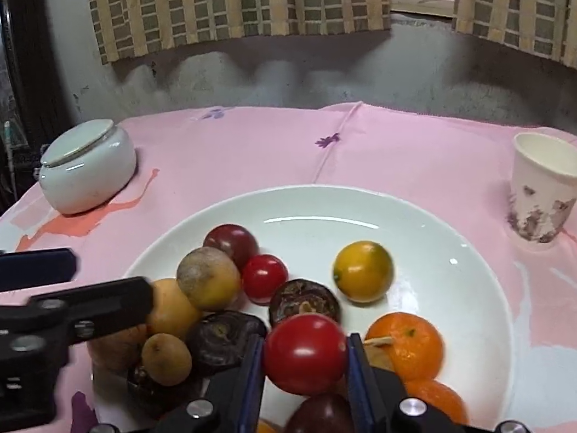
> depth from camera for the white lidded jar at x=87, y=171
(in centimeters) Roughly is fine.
Approximately 32 cm.
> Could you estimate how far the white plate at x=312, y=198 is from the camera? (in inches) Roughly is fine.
Approximately 11 in.
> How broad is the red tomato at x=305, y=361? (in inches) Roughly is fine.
Approximately 1 in.
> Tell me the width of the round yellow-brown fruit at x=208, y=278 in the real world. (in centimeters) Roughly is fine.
Approximately 4 cm.
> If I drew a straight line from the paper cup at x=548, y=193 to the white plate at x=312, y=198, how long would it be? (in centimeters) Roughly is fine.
Approximately 19 cm.
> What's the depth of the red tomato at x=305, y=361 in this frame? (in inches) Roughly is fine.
Approximately 4 in.
